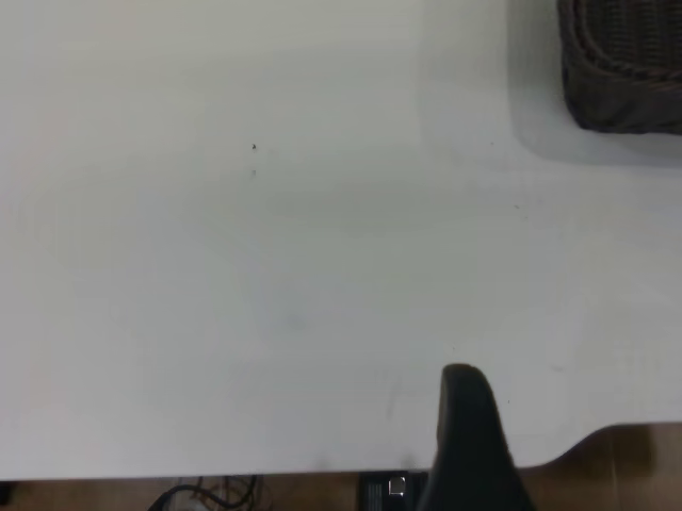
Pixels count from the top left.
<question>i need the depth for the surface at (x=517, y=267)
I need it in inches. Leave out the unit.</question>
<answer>17.6</answer>
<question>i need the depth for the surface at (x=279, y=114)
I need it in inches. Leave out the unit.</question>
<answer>19.2</answer>
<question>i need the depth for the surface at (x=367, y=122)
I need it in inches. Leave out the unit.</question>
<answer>19.0</answer>
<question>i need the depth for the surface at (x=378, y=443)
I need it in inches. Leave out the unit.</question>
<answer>16.4</answer>
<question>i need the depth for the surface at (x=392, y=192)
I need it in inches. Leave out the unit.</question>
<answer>18.4</answer>
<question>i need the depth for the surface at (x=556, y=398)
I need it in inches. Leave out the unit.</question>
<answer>16.6</answer>
